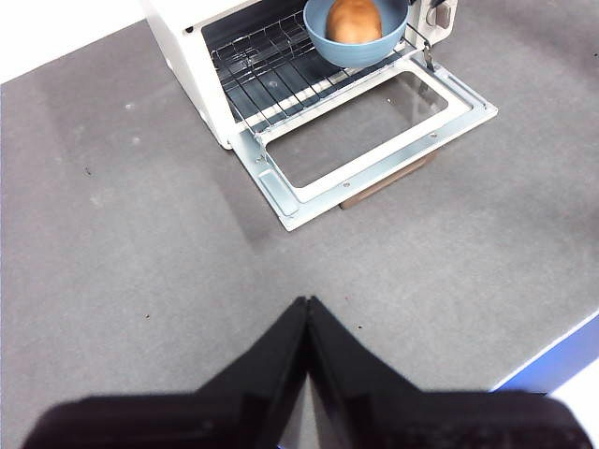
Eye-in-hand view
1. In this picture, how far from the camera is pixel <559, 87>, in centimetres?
Its depth is about 56.8 centimetres.
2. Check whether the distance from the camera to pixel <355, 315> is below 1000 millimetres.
yes
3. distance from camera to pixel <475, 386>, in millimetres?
That's 399 millimetres.
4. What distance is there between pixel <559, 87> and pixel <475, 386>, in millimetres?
approx 415 millimetres
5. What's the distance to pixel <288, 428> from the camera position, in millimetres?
Roughly 93 millimetres.
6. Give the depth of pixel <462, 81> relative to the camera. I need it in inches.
The depth is 23.4 inches.
